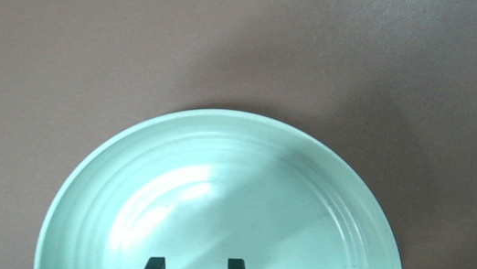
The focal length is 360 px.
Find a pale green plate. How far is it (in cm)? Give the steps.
Pixel: (201, 188)
Edges: (54, 200), (395, 241)
Size in the image = √((395 - 54)² + (241 - 200)²) = 343 px
Actual size ≈ 18.0 cm
Distance from the camera = focal length × actual size / size in the image = 360 × 18.0 / 343 = 18.9 cm
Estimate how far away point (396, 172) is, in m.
0.200
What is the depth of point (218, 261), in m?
0.208
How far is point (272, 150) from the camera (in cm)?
19.0
